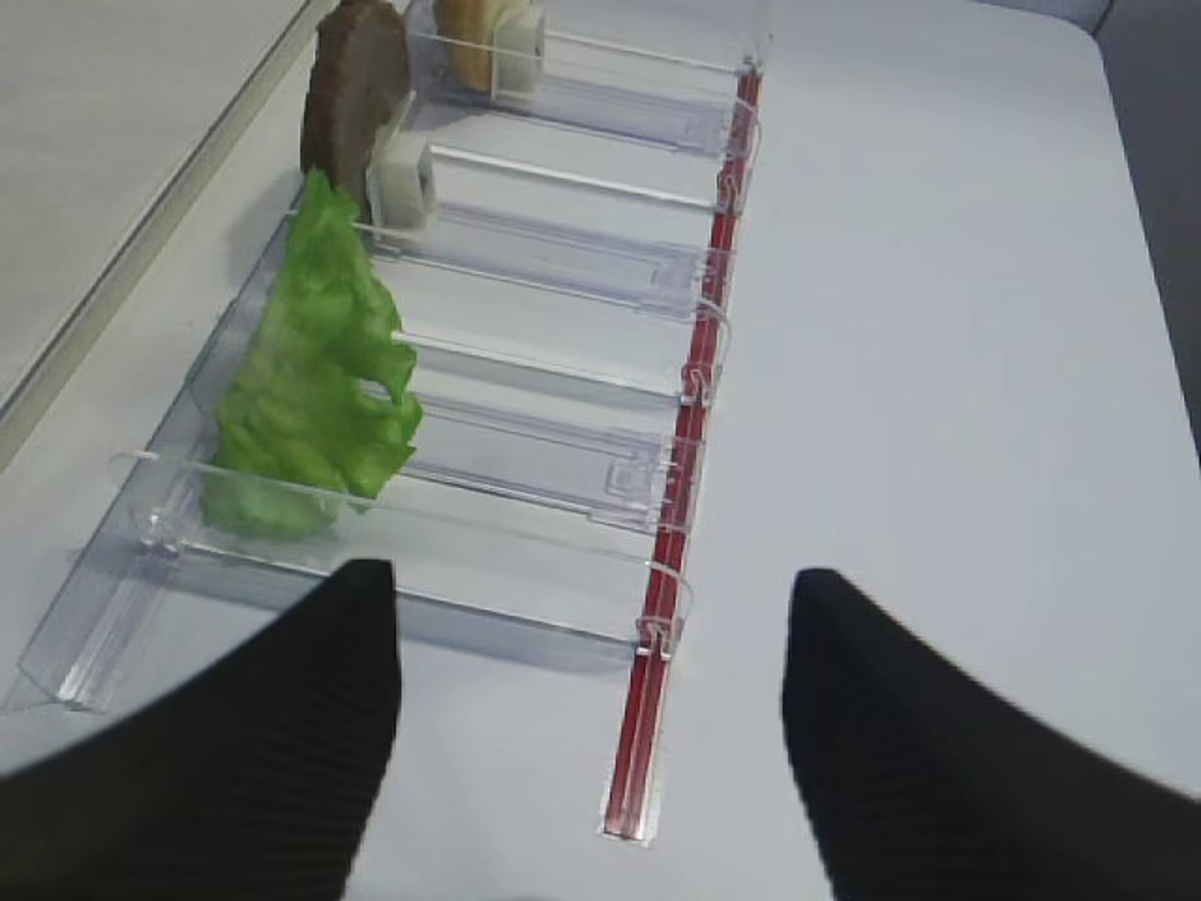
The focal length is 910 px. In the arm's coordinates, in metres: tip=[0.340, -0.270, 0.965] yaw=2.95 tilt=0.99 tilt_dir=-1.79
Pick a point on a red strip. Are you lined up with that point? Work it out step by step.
Red strip: at (685, 432)
Going straight down, the gripper lands at: (574, 852)
Gap right in the picture ≈ 0.041 m
Gap up in the picture ≈ 0.149 m
Picture right, in the arm's axes = (cos(yaw), sin(yaw)) = (cos(2.95), sin(2.95)) = (-0.982, 0.190)
Picture up, in the arm's axes = (-sin(yaw), cos(yaw)) = (-0.190, -0.982)
Move = gap right × picture right + gap up × picture up = 0.041 × (-0.982, 0.190) + 0.149 × (-0.190, -0.982) = (-0.069, -0.139) m
Goal = tip + move = (0.340, -0.270) + (-0.069, -0.139) = (0.271, -0.409) m
Distance to move = √((-0.069)² + (-0.139)²) = 0.155 m
Lined up (within 0.02 m)? 0.155 ≥ 0.02, so no
